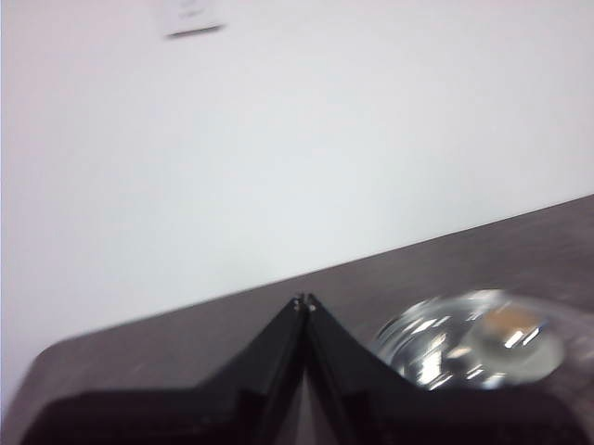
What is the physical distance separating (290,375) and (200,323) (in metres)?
0.724

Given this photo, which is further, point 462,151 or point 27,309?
point 462,151

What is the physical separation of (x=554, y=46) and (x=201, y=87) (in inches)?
26.55

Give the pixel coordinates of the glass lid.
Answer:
(464, 348)

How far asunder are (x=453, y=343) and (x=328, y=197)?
428 millimetres

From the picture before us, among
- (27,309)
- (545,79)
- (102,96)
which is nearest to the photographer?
(102,96)

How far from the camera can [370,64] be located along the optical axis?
754mm

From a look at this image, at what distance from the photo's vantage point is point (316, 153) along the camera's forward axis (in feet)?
2.585

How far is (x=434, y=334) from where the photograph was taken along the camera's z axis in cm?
45.9

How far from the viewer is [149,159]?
2.399 feet

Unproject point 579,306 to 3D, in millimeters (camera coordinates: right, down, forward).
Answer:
(407, 123, 625)

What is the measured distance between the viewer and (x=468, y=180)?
0.881 metres

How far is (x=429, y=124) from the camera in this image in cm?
81.5

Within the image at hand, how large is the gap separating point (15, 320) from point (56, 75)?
1.436 ft

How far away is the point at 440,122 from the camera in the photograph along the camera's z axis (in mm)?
819

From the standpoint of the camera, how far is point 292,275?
863mm

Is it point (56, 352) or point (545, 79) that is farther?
point (545, 79)

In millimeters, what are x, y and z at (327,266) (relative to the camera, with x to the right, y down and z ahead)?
(48, 91, 876)
